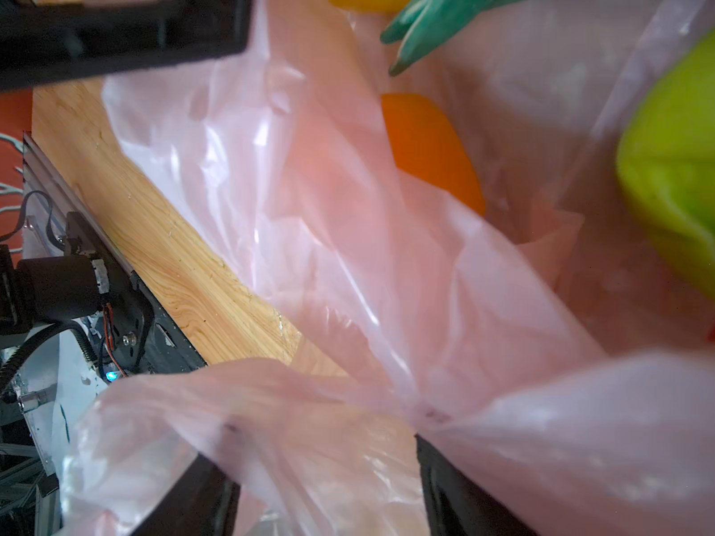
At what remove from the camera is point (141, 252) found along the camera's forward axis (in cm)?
27.0

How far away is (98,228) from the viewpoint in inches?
12.15

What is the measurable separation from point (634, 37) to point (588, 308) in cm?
8.1

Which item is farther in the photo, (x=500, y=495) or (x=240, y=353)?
(x=240, y=353)

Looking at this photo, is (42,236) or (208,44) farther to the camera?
(42,236)

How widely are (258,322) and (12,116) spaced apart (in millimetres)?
534

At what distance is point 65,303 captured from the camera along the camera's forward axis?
26.6 cm

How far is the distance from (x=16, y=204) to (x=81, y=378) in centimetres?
30.4

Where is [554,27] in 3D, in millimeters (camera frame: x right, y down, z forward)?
(65, -75, 104)

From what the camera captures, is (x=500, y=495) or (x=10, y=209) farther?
(x=10, y=209)

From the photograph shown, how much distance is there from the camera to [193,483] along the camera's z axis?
0.065 m

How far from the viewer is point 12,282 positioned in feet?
0.775

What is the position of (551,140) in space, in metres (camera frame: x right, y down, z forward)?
(0.067, -0.042, 0.110)

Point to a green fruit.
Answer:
[702, 162]

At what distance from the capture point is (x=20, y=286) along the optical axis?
24.2 cm

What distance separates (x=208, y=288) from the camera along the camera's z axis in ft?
0.734

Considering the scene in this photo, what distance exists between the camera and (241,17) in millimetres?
57

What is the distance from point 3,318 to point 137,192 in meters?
0.140
